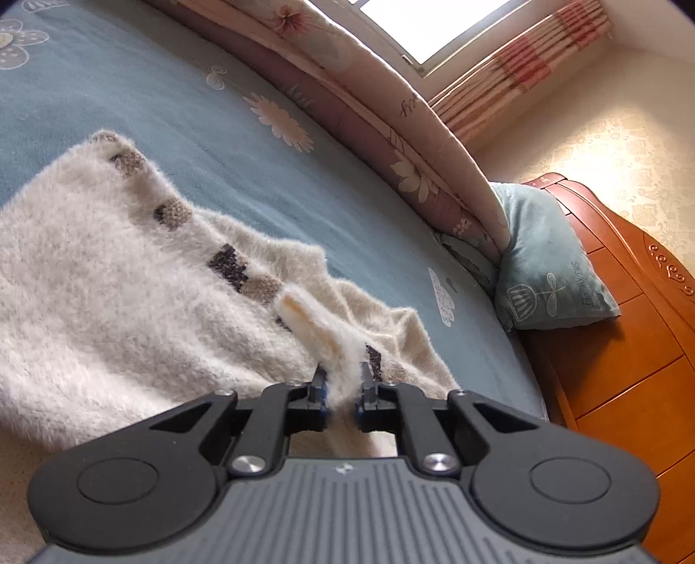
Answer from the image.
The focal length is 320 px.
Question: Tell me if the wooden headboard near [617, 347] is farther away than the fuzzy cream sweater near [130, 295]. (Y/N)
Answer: Y.

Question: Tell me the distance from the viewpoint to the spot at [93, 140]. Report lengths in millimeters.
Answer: Roughly 144 millimeters from the viewpoint.

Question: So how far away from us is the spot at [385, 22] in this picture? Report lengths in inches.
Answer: Estimated at 64.5 inches.

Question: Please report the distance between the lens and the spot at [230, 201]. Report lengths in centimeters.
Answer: Somewhere near 26.6 centimeters.

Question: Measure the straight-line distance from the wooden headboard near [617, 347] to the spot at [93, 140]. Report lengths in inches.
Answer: Somewhere around 42.4 inches.

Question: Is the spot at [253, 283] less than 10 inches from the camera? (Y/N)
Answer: Y.

